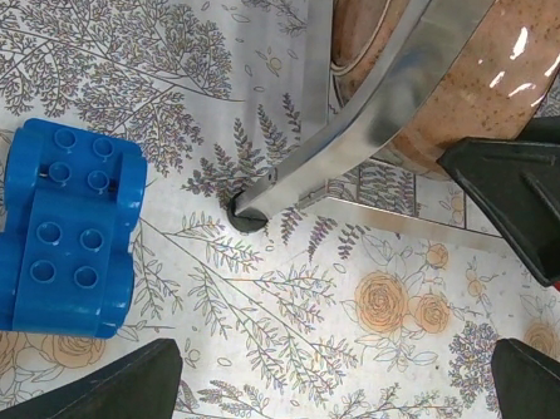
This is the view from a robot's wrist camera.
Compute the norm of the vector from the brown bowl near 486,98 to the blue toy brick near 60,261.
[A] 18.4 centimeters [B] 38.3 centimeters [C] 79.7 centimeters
[A]
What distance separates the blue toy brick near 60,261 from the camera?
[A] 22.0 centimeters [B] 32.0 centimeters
[A]
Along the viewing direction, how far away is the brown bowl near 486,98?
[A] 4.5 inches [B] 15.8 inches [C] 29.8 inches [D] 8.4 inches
[D]
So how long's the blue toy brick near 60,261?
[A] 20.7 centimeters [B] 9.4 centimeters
[B]
